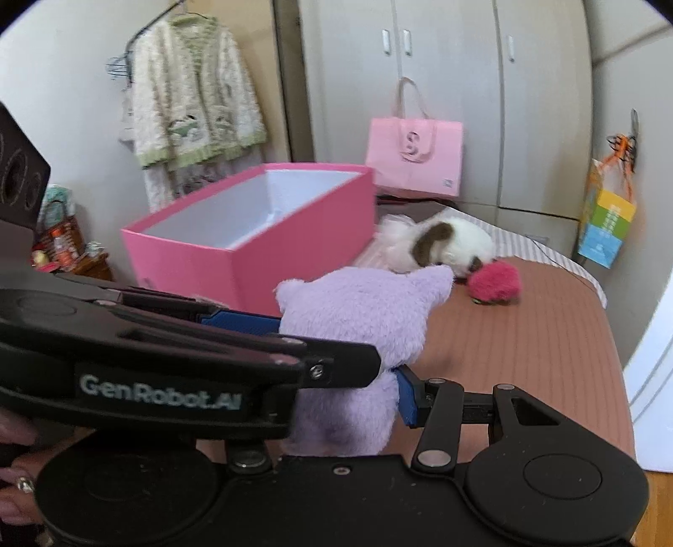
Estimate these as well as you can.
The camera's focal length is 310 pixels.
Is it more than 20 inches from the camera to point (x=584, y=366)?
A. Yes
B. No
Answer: B. No
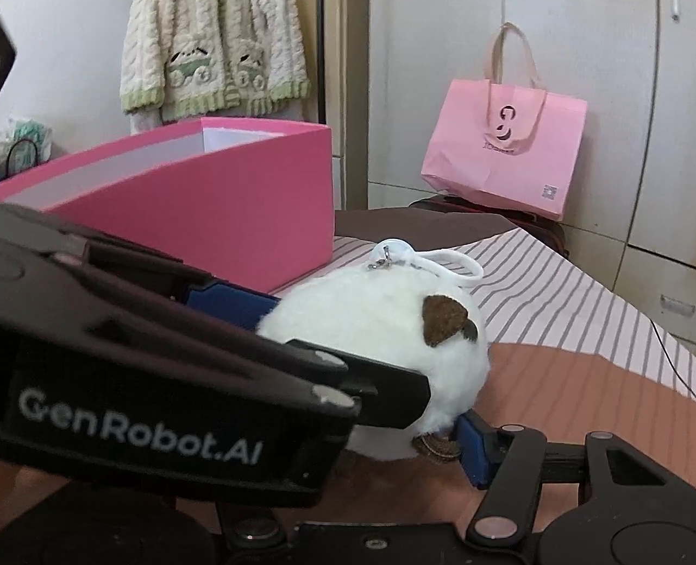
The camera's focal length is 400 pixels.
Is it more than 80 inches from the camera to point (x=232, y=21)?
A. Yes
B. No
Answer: B. No
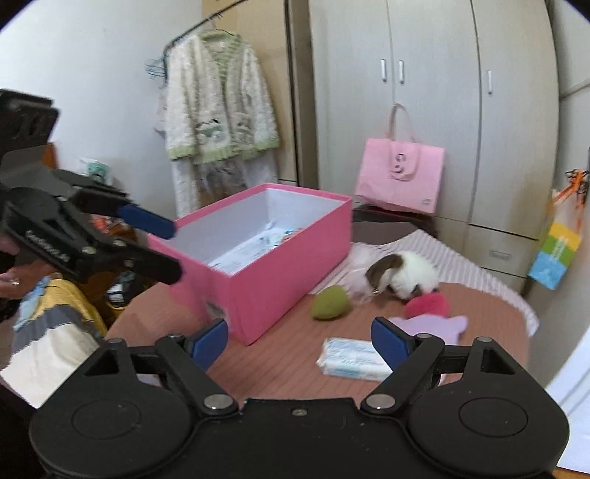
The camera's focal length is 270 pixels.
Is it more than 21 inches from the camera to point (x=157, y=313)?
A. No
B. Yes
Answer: A. No
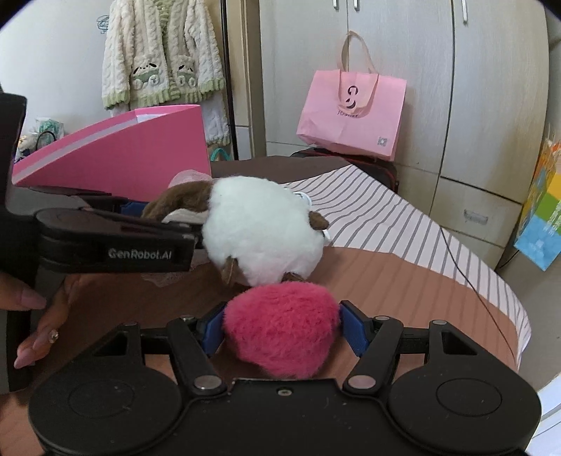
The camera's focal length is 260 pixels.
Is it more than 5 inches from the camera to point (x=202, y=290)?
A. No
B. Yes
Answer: B. Yes
